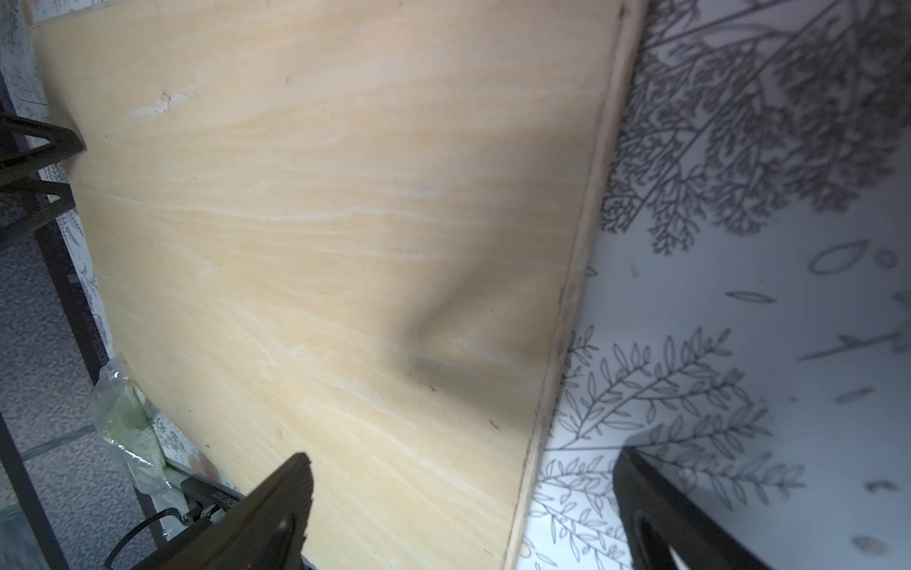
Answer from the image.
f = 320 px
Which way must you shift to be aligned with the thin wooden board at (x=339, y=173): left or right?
Left
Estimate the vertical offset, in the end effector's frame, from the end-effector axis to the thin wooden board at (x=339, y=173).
Up: 7.0 centimeters
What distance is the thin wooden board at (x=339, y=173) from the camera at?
12.0 centimeters
